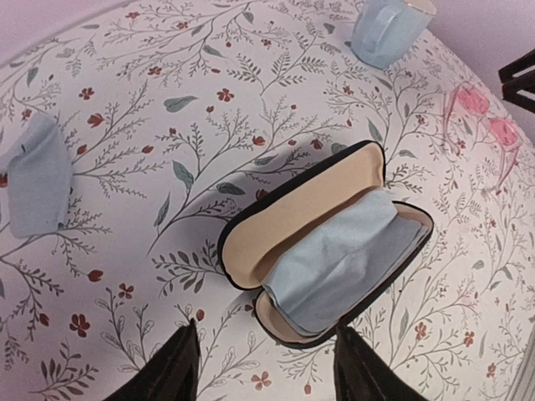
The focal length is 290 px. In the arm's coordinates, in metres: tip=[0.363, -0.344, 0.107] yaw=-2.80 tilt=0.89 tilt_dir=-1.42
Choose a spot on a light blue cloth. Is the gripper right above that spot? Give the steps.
Light blue cloth: pixel (38, 166)
Spot straight below the gripper: (233, 329)
Gap right in the image ≈ -0.180 m
Gap up in the image ≈ 0.113 m
Image right, in the arm's axes = (cos(yaw), sin(yaw)) = (cos(-2.80), sin(-2.80)) = (-0.942, -0.335)
Image up, in the arm's axes = (-sin(yaw), cos(yaw)) = (0.335, -0.942)
Move = gap right * image right + gap up * image up = -0.180 * (-0.942, -0.335) + 0.113 * (0.335, -0.942) = (0.207, -0.046) m
Target = tip + move = (0.363, -0.344) + (0.207, -0.046) = (0.570, -0.390) m
Distance to move = sqrt(0.207^2 + (-0.046)^2) = 0.212 m
Lined up (within 0.02 m)? 0.212 >= 0.02, so no
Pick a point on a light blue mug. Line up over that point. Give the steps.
Light blue mug: pixel (389, 25)
Spot straight below the gripper: (233, 329)
Gap right in the image ≈ 0.148 m
Gap up in the image ≈ 0.290 m
Image right, in the arm's axes = (cos(yaw), sin(yaw)) = (cos(-2.80), sin(-2.80)) = (-0.942, -0.335)
Image up, in the arm's axes = (-sin(yaw), cos(yaw)) = (0.335, -0.942)
Move = gap right * image right + gap up * image up = 0.148 * (-0.942, -0.335) + 0.290 * (0.335, -0.942) = (-0.042, -0.323) m
Target = tip + move = (0.363, -0.344) + (-0.042, -0.323) = (0.321, -0.667) m
Distance to move = sqrt((-0.042)^2 + (-0.323)^2) = 0.326 m
Lined up before the move (within 0.02 m)? 0.326 >= 0.02, so no
